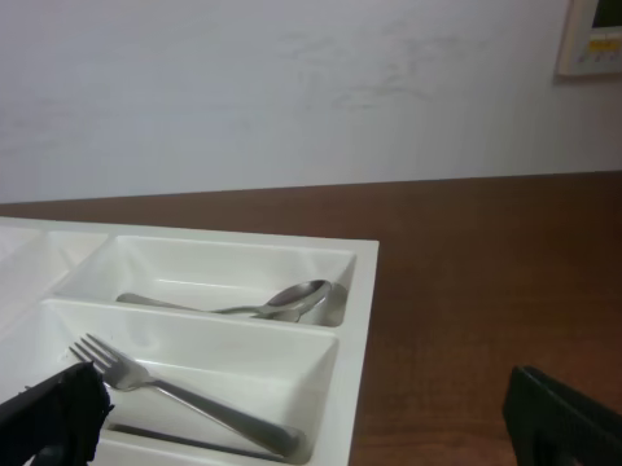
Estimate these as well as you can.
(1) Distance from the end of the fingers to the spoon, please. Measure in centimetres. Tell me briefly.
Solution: The spoon is 26.9 cm away.
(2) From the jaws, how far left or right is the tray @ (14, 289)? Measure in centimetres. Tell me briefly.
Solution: That's 27.4 cm to the left.
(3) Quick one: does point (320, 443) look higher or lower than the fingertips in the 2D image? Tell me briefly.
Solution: In the 2D image, point (320, 443) appears lower than the fingertips.
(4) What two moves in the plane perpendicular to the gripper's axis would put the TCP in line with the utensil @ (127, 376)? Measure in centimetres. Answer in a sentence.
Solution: Move the gripper 13.3 cm to the left and 16.1 cm down.
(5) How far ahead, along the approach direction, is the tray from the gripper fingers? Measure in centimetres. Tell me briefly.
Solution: 26.5 cm from the fingertips.
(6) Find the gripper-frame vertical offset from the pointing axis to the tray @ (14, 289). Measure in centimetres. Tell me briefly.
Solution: Move 14.4 cm down.
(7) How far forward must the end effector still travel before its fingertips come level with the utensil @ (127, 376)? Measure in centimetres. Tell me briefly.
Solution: Estimated 17.1 cm.
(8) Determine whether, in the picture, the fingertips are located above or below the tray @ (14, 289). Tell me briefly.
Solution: In the picture, the fingertips are below the tray @ (14, 289).
